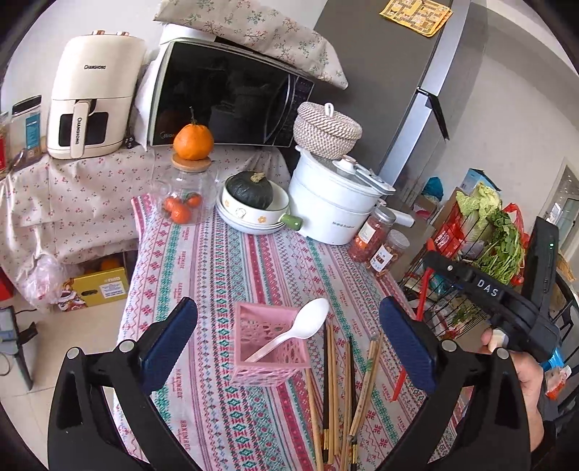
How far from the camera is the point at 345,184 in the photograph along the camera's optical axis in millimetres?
438

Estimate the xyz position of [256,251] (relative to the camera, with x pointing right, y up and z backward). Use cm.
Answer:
(-6.7, -3.0, -45.2)

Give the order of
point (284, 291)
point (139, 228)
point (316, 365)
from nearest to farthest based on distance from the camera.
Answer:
1. point (316, 365)
2. point (284, 291)
3. point (139, 228)

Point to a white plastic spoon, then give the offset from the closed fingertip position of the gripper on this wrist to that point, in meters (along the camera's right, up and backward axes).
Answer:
(289, 333), offset (0.001, -0.068, -0.092)

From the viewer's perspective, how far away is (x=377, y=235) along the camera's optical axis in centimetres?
50.1

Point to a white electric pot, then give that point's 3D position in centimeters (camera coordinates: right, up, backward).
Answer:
(333, 206), at (9.6, 6.6, -47.6)

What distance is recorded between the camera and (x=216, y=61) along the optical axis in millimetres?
356

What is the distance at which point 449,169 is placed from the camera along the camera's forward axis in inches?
85.97

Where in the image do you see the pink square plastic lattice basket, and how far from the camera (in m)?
(270, 347), 0.230 m

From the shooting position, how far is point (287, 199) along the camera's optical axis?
0.512 metres

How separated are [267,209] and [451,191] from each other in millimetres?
2770

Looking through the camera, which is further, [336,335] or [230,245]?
[230,245]

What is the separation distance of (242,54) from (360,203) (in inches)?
17.45

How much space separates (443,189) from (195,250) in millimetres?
2913

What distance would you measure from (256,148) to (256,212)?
1.096 ft

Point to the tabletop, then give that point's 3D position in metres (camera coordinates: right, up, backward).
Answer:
(224, 261), at (-0.119, -0.045, -0.399)

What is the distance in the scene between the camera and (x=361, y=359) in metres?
0.327

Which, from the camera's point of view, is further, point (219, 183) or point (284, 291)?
point (219, 183)

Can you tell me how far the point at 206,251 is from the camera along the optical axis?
398mm

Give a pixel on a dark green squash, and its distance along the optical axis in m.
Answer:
(250, 190), 0.438 m

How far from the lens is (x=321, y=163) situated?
47.4 cm

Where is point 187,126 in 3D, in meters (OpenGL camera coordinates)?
(-0.191, 0.206, -0.350)
